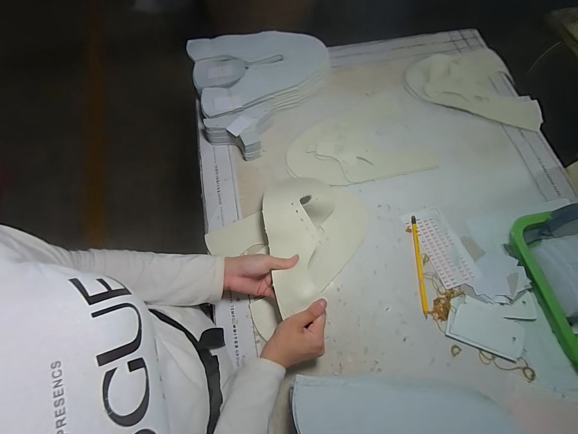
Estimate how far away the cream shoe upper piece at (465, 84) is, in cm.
64.0
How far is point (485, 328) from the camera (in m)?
0.446
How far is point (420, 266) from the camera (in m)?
0.496
